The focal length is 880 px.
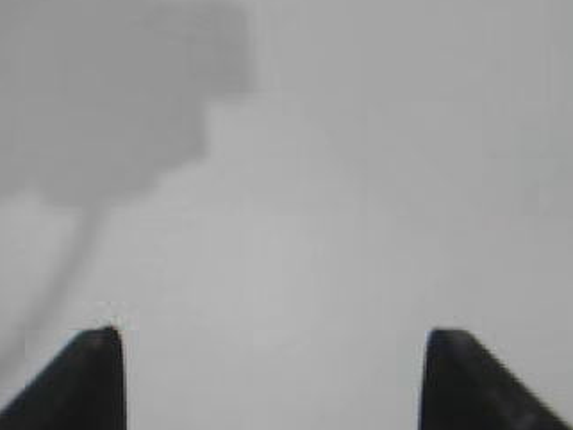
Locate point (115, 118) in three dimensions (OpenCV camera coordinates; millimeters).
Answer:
(-38, -21, 191)

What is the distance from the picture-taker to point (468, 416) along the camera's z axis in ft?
0.326

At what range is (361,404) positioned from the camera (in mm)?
220

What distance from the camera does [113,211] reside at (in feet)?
0.639

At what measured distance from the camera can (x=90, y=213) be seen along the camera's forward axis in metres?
0.194

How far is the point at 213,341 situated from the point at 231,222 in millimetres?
29

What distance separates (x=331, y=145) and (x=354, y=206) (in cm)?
1.6

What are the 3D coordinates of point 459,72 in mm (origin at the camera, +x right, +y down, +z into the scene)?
(41, -34, 208)

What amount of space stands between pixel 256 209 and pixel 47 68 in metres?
0.056

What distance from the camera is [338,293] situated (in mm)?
213

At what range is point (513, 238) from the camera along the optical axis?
0.727ft

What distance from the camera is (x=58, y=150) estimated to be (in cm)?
18.9

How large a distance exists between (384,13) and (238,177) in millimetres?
51

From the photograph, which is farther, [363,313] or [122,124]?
[363,313]

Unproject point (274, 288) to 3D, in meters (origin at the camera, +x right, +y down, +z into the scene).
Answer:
(-0.003, 0.017, 0.208)

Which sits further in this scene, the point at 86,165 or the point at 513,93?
the point at 513,93

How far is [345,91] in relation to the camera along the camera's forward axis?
0.664ft

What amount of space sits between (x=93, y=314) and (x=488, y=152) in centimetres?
10.1

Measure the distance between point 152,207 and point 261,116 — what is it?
0.032 m

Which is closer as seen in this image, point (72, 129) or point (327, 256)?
point (72, 129)

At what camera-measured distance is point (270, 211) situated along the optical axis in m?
0.204
